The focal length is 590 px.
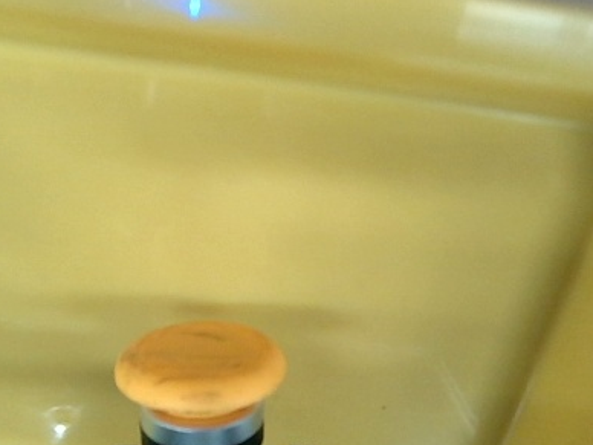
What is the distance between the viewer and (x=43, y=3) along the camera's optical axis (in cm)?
12.1

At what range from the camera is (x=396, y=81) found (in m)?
0.145

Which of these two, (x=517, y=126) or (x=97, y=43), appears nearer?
(x=97, y=43)

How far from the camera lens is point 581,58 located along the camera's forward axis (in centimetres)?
13.6

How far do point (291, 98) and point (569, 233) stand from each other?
8.7 cm

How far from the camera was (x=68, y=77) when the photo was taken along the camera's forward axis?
140mm

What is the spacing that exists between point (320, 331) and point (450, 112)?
2.78 inches

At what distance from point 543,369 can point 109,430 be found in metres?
0.138

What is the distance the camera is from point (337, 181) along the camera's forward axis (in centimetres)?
15.8

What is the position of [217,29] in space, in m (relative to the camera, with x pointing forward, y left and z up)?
(0.130, 0.017, 0.041)

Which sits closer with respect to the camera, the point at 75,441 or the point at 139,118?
the point at 139,118

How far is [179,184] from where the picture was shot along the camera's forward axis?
6.04 inches

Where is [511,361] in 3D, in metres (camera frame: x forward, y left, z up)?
(0.186, -0.067, -0.044)

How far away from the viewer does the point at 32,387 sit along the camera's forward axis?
0.563 ft

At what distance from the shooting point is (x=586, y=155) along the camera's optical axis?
0.162m

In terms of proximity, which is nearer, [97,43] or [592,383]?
[97,43]

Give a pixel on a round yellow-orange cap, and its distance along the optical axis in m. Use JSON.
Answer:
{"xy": [202, 366], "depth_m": 0.138}

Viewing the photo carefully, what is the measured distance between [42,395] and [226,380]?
2.96 inches
